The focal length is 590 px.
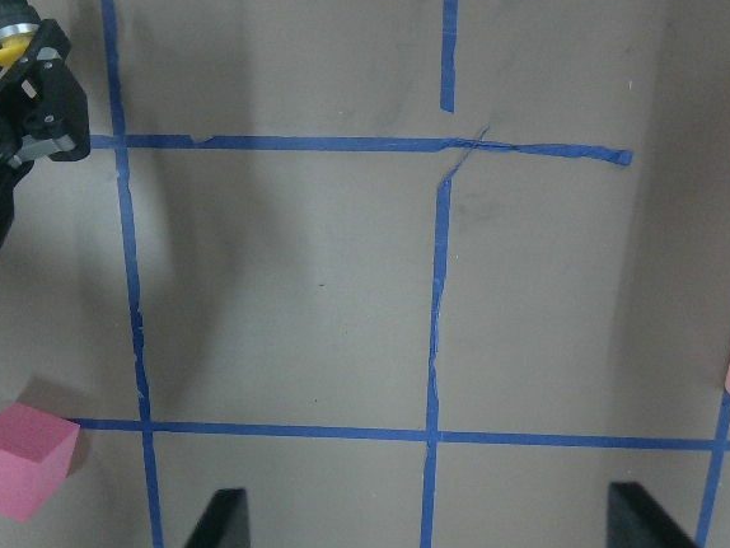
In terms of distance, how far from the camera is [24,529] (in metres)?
0.532

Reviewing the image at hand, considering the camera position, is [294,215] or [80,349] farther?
[80,349]

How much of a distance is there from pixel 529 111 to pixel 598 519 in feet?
1.124

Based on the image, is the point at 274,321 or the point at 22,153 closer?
the point at 22,153

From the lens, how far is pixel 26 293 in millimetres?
481

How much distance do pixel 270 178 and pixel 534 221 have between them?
201 mm

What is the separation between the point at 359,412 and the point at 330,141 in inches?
8.57

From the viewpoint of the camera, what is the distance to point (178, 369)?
1.597 ft

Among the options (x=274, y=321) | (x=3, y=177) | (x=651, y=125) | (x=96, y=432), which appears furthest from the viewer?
(x=96, y=432)

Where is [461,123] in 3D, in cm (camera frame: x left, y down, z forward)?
(-6.9, -10.8, 42.8)

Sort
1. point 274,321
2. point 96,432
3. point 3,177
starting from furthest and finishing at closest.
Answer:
1. point 96,432
2. point 274,321
3. point 3,177

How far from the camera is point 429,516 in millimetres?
503

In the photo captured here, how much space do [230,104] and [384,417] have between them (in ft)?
0.892

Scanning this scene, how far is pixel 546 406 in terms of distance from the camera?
1.552 feet

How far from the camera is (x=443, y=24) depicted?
1.358ft

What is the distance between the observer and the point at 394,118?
43.0cm

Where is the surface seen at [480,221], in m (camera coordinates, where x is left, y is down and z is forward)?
(-0.087, -0.039, 0.443)

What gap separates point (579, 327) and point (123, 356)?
0.367 metres

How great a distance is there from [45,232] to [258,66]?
21.3 cm

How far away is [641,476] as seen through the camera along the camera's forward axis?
18.95 inches

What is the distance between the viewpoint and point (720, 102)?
1.353 ft

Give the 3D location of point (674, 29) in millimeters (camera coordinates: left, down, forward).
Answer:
(-213, -168, 404)

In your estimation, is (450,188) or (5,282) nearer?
(450,188)
